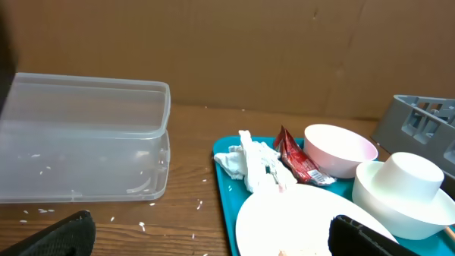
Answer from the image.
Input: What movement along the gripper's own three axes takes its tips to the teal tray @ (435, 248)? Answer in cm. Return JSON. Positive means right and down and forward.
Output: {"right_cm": 28.1, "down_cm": 18.8, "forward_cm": 14.5}
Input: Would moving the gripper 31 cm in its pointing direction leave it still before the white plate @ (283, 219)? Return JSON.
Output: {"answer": false}
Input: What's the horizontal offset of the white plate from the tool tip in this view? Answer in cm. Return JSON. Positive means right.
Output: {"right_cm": 8.9}
